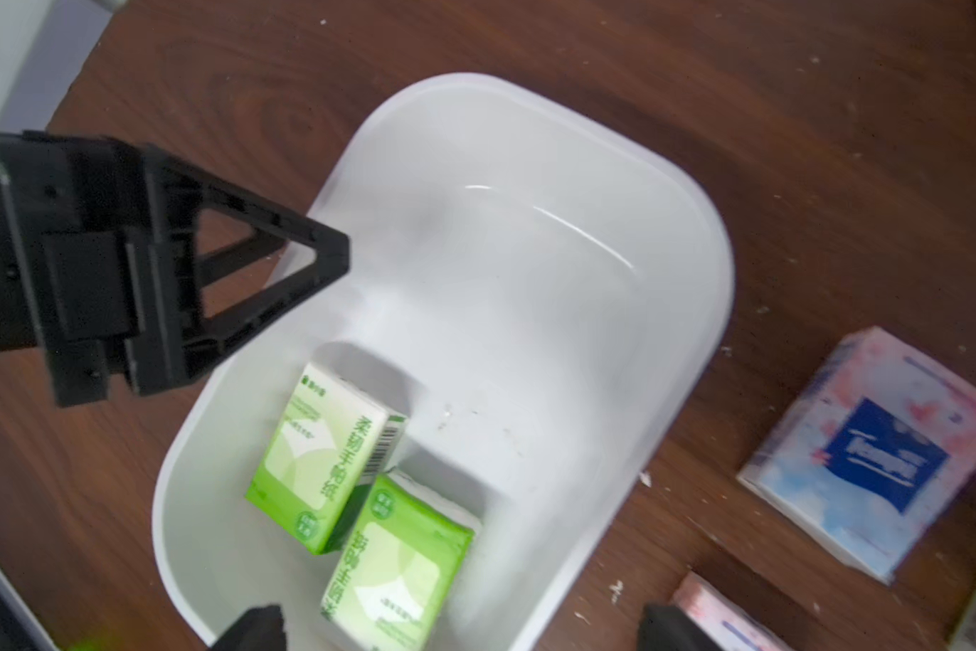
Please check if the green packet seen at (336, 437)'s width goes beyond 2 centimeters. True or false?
true
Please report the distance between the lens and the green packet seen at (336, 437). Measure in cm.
about 23.1 centimeters
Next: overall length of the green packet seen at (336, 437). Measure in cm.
about 7.3 centimeters
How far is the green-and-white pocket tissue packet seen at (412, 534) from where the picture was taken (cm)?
about 21.8 centimeters
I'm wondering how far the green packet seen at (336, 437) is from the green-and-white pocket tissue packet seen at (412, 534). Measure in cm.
about 5.6 centimeters
